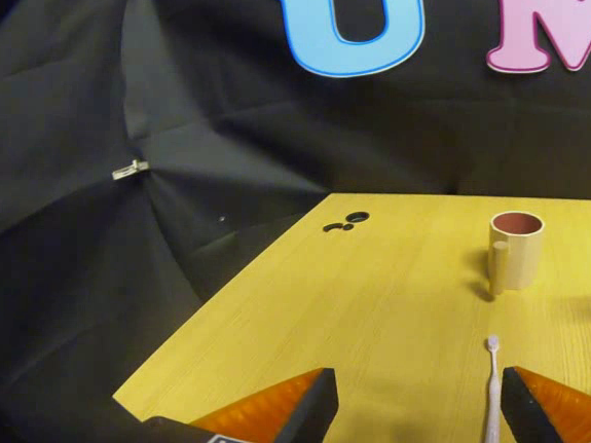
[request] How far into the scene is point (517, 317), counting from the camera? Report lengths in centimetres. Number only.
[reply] 33.2
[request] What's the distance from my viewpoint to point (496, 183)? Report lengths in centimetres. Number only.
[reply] 59.9
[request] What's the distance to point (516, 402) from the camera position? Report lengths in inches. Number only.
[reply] 3.9
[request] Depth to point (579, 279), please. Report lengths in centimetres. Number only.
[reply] 34.0
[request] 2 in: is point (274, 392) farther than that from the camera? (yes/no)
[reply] Yes.
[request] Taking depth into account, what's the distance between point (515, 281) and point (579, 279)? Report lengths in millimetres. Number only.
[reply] 111
